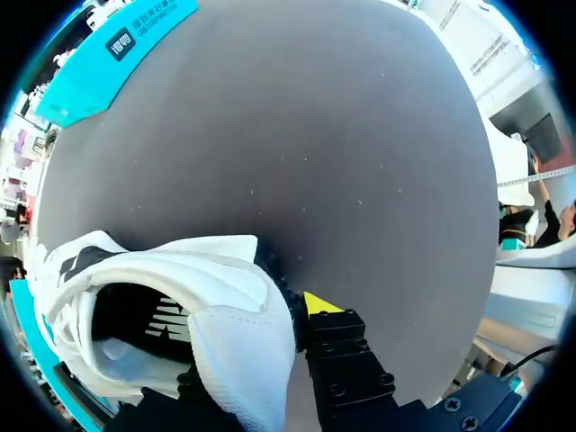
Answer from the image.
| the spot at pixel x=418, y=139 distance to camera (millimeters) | 159 |
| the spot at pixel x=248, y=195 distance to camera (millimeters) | 151 |
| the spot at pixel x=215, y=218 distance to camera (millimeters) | 149 |
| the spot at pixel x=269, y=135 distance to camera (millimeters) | 156 |
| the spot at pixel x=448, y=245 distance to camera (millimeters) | 149 |
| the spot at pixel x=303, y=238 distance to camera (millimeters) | 148 |
